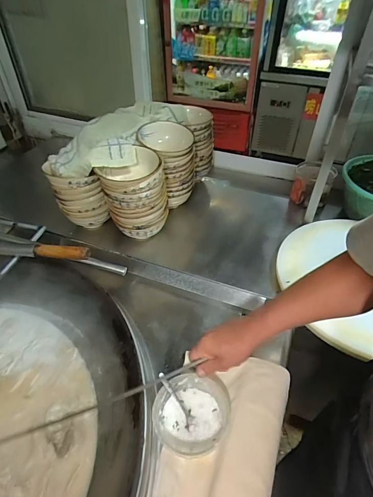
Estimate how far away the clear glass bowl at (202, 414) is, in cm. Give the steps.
Edges: (193, 372), (193, 456)
Physical size: about 16.5 cm
Apparent size = 456 - 372 = 84 px
Focal length: about 310 px
Depth = focal length * physical size / apparent size = 310 * 16.5 / 84 = 60.9 cm
